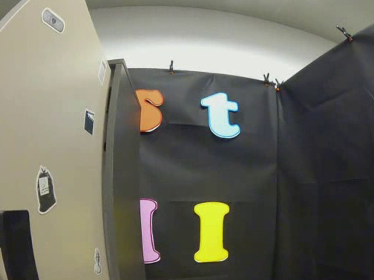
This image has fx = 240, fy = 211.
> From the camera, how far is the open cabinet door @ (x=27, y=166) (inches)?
7.1 inches
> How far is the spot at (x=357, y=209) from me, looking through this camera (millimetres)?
571 millimetres
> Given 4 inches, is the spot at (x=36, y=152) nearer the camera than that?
no
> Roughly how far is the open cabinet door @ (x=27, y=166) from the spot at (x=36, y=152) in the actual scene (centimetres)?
2.5 centimetres
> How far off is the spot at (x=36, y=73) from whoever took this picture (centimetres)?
19.7 centimetres
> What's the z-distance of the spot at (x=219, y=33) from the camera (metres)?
1.398 metres
